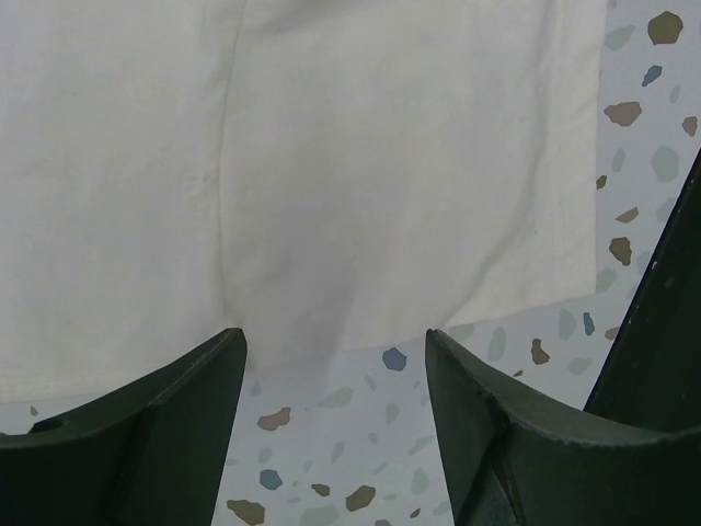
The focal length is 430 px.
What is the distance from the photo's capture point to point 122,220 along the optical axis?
18.5cm

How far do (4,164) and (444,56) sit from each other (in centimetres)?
18.9

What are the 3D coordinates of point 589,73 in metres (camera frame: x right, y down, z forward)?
(0.112, -0.093, 0.203)

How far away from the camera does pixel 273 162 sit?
18.9cm

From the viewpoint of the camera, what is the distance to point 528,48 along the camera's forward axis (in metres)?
0.194

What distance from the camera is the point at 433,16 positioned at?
0.183 m

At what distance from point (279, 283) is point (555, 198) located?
0.485ft

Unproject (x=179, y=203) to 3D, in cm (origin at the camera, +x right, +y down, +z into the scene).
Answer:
(-7.8, -2.8, 18.7)

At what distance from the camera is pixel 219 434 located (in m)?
0.119

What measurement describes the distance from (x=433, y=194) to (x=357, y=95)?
5.8 cm

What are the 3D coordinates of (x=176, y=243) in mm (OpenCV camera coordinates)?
(-82, -10, 192)

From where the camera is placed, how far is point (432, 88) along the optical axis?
192 mm

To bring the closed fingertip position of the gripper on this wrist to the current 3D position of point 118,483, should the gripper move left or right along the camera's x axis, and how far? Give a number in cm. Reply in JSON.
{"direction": "left", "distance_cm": 3.0}

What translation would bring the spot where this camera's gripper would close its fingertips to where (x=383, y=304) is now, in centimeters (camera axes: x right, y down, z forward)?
(2.2, -0.5, 7.3)

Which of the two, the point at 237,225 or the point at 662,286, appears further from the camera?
the point at 662,286

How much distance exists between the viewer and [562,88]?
20.3 cm

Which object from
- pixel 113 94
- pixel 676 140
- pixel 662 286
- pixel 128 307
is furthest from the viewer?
pixel 662 286

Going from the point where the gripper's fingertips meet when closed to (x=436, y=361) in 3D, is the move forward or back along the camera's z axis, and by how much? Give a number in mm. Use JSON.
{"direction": "back", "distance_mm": 20}

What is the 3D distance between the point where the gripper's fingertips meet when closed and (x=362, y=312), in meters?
0.073

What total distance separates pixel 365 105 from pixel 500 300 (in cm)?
12.5

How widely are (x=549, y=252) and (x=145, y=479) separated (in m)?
0.215

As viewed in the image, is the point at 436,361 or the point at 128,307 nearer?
the point at 436,361

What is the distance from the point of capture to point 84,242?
0.605ft

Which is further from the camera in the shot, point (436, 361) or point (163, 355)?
point (163, 355)

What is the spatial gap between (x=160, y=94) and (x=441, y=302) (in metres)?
0.163

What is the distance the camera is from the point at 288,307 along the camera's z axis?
21.2 centimetres

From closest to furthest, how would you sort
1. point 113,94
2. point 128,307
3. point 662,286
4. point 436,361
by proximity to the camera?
point 436,361, point 113,94, point 128,307, point 662,286
